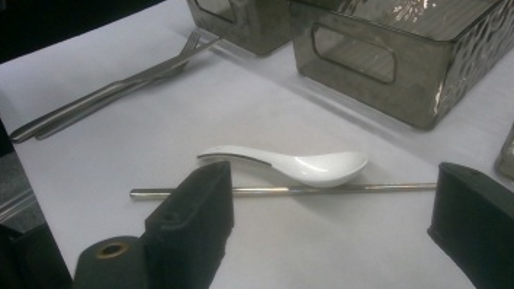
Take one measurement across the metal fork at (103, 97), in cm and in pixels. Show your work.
Real size ≈ 18.7 cm
Opposite edges: (31, 137), (197, 46)
Size in the image = √((197 − 31)² + (137 − 46)²) = 189 px
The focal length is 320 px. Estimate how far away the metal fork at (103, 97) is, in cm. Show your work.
Depth = focal length × real size ÷ size in the image = 320 × 18.7 ÷ 189 = 31.7 cm
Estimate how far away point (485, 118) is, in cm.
25.2
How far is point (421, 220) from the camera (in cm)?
19.9
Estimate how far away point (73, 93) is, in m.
0.346
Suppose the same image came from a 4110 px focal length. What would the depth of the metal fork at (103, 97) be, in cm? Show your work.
Depth = focal length × real size ÷ size in the image = 4110 × 18.7 ÷ 189 = 406.7 cm
